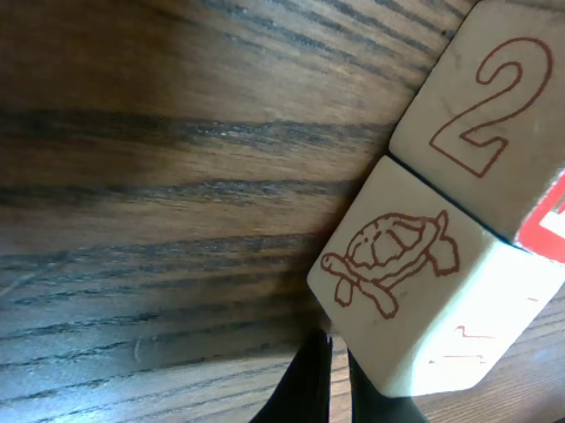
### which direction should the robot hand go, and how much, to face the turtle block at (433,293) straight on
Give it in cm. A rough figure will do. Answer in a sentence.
2 cm to the right and 4 cm up should do it.

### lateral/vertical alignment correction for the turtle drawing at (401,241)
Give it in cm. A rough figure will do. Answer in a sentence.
Shift it 1 cm to the right and 4 cm up.

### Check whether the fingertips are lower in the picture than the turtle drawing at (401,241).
Yes.

